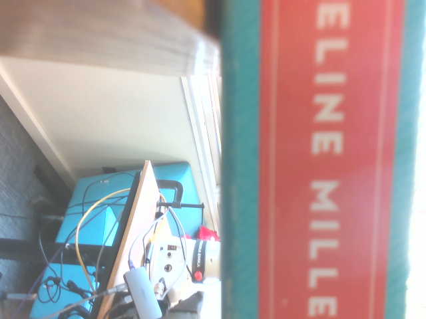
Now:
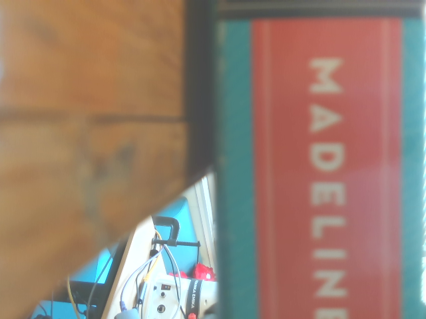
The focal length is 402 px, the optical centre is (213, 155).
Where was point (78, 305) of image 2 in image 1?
[87, 267]
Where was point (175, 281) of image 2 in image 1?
[181, 242]
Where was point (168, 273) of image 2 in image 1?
[173, 235]
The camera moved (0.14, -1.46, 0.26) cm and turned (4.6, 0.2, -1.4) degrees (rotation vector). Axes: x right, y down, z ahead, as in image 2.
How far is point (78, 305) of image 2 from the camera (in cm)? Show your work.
In image 1: (87, 267)
Lens distortion: small
Corrected for the turn = (87, 267) rotated by (-4.6, -0.2, 1.4) degrees = (79, 300)
Shift in y = 300 - 305 = -5 px, too small to triangulate
Depth: about 118.0 cm
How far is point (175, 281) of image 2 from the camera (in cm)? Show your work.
In image 1: (181, 242)
Lens distortion: small
Corrected for the turn = (181, 242) rotated by (-4.6, -0.2, 1.4) degrees = (176, 276)
Shift in y = 276 - 281 = -5 px, too small to triangulate
Depth: about 116.7 cm
